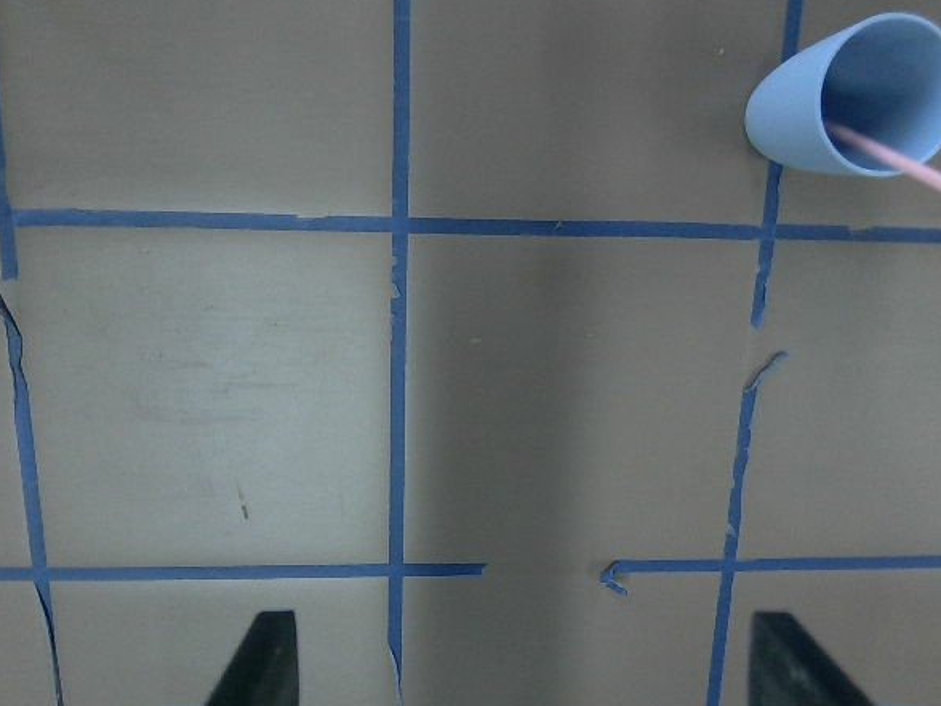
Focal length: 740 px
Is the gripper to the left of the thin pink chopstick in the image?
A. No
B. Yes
B
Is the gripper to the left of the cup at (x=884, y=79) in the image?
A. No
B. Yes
B
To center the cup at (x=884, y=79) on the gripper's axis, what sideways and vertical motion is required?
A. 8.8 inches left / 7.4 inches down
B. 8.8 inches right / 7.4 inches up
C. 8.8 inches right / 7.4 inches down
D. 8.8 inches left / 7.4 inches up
B
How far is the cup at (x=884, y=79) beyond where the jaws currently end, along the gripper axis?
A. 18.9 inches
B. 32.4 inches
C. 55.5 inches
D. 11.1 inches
D
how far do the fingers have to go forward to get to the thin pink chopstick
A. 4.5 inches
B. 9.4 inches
B
